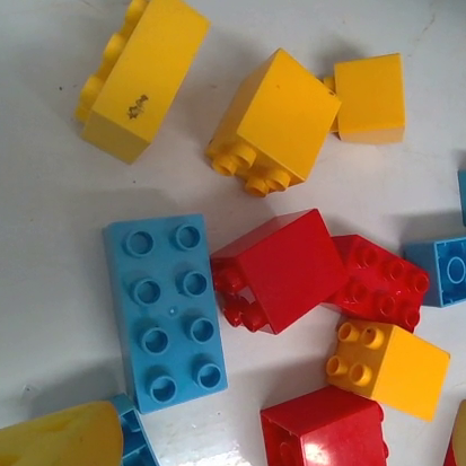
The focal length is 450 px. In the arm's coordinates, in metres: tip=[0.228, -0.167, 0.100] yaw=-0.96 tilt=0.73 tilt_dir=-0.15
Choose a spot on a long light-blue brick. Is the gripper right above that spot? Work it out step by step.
Long light-blue brick: pixel (166, 310)
Where the gripper would land: (184, 373)
Error right in the picture ≈ -0.006 m
Error up in the picture ≈ 0.021 m
Picture right, in the arm's axes = (cos(yaw), sin(yaw)) = (cos(-0.96), sin(-0.96)) = (0.574, -0.819)
Picture up, in the arm's axes = (-sin(yaw), cos(yaw)) = (0.819, 0.574)
Move = error right · picture right + error up · picture up = -0.006 · (0.574, -0.819) + 0.021 · (0.819, 0.574) = (0.014, 0.017) m
Target = tip + move = (0.228, -0.167) + (0.014, 0.017) = (0.242, -0.150) m
Length of the move = √(0.014² + 0.017²) = 0.022 m
Lined up (within 0.02 m)? 0.022 ≥ 0.02, so no
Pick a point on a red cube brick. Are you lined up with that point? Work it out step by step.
Red cube brick: pixel (326, 446)
Where the gripper would land: (184, 373)
Error right in the picture ≈ 0.051 m
Error up in the picture ≈ -0.031 m
Picture right, in the arm's axes = (cos(yaw), sin(yaw)) = (cos(-0.96), sin(-0.96)) = (0.574, -0.819)
Picture up, in the arm's axes = (-sin(yaw), cos(yaw)) = (0.819, 0.574)
Move = error right · picture right + error up · picture up = 0.051 · (0.574, -0.819) + (-0.031) · (0.819, 0.574) = (0.004, -0.060) m
Target = tip + move = (0.228, -0.167) + (0.004, -0.060) = (0.232, -0.227) m
Length of the move = √(0.004² + (-0.060)²) = 0.060 m
Lined up (within 0.02 m)? 0.060 ≥ 0.02, so no
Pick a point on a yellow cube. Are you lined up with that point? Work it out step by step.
Yellow cube: pixel (390, 369)
Where the gripper would land: (184, 373)
Error right in the picture ≈ 0.083 m
Error up in the picture ≈ -0.005 m
Picture right, in the arm's axes = (cos(yaw), sin(yaw)) = (cos(-0.96), sin(-0.96)) = (0.574, -0.819)
Picture up, in the arm's axes = (-sin(yaw), cos(yaw)) = (0.819, 0.574)
Move = error right · picture right + error up · picture up = 0.083 · (0.574, -0.819) + (-0.005) · (0.819, 0.574) = (0.044, -0.071) m
Target = tip + move = (0.228, -0.167) + (0.044, -0.071) = (0.272, -0.238) m
Length of the move = √(0.044² + (-0.071)²) = 0.084 m
Lined up (within 0.02 m)? 0.084 ≥ 0.02, so no
